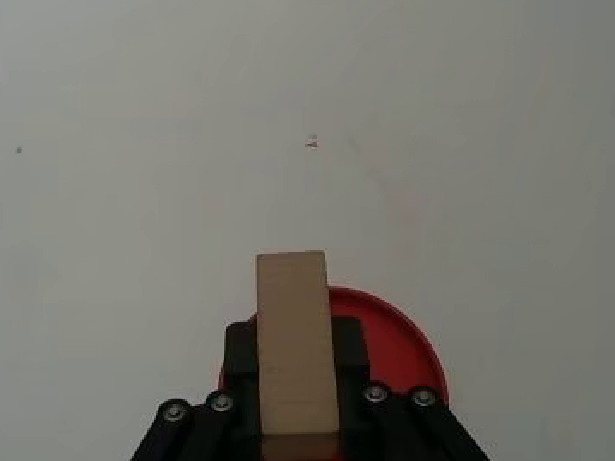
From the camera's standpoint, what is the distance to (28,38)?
25.5 cm

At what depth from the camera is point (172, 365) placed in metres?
0.203

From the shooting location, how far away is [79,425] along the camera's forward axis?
0.195m

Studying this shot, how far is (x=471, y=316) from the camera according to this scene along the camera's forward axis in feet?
0.703

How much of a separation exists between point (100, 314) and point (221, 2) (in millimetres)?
135

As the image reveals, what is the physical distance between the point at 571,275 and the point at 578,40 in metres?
0.102

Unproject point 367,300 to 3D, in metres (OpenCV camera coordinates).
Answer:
(0.018, 0.021, 0.208)

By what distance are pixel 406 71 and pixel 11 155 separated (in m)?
0.149

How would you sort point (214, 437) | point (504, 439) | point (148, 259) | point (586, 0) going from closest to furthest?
point (214, 437) < point (504, 439) < point (148, 259) < point (586, 0)

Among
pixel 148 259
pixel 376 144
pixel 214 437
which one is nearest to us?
pixel 214 437

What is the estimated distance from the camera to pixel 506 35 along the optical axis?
0.870ft

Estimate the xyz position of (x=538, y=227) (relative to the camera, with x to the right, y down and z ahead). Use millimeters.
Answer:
(77, -1, 229)

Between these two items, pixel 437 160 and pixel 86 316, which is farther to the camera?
pixel 437 160

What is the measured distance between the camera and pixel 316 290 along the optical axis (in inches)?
6.52

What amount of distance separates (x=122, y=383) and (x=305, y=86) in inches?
4.85

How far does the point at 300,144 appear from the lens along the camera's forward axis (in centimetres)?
23.9

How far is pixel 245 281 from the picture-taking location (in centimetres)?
21.6

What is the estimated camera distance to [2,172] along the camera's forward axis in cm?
22.9

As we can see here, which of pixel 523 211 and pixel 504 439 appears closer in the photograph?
pixel 504 439

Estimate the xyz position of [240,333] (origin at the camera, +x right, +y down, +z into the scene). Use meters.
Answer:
(-0.017, 0.025, 0.170)

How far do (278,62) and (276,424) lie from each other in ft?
0.481

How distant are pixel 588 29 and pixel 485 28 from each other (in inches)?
1.64

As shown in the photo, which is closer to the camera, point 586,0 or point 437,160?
point 437,160
